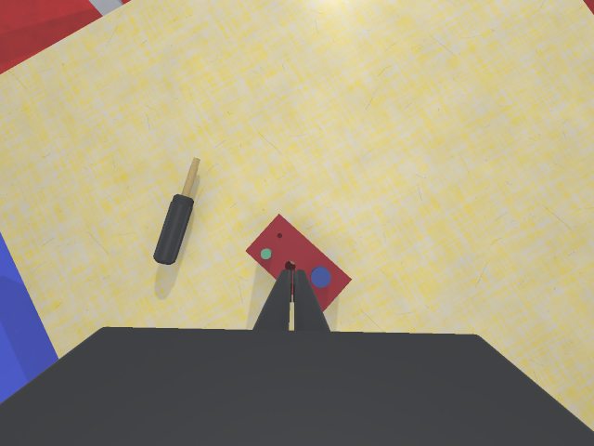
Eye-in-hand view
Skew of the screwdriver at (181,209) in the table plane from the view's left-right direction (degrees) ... 74 deg
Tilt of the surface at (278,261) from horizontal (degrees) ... 0 deg
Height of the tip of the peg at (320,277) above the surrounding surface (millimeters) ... 10 mm
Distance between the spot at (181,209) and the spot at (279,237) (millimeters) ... 120 mm
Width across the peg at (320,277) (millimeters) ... 16 mm
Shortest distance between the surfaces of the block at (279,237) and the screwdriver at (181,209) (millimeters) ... 83 mm
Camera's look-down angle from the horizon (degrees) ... 86 deg
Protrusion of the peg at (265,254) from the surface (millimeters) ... 7 mm
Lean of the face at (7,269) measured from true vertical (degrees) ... 0 deg
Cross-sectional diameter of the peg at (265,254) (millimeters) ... 9 mm
